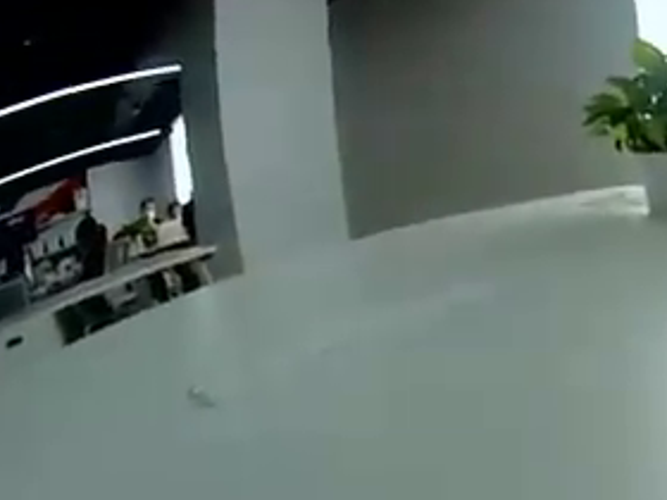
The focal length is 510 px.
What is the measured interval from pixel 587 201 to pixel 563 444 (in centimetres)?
105.8

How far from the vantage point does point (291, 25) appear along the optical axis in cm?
276.6

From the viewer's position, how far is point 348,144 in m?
3.89

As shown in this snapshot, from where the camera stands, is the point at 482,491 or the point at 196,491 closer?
the point at 482,491

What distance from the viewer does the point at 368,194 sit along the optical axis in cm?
381.1

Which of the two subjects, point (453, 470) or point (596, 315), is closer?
point (453, 470)

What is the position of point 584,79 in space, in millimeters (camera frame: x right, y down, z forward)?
(1172, -932, 2257)

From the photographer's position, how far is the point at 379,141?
3.61m

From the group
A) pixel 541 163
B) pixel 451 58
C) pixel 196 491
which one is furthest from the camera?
pixel 451 58

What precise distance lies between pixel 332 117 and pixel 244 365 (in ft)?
8.74

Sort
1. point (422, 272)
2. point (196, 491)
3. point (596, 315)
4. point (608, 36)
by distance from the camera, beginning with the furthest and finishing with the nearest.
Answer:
1. point (608, 36)
2. point (422, 272)
3. point (596, 315)
4. point (196, 491)

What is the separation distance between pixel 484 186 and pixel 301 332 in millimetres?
2641

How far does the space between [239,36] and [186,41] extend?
478mm

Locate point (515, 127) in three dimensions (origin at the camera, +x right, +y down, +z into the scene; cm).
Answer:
(95.6, -71.6, 265.2)

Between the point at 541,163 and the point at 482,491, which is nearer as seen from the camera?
the point at 482,491

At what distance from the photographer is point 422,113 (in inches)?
126.83

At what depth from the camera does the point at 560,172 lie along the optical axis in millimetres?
2458

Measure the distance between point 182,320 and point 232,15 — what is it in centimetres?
238.3

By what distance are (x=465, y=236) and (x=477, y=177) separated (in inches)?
89.21

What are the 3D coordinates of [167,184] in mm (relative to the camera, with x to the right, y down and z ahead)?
(-1804, -761, 5215)

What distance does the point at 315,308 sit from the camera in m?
0.53

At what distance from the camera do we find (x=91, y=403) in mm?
418

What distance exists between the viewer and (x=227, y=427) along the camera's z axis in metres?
0.30
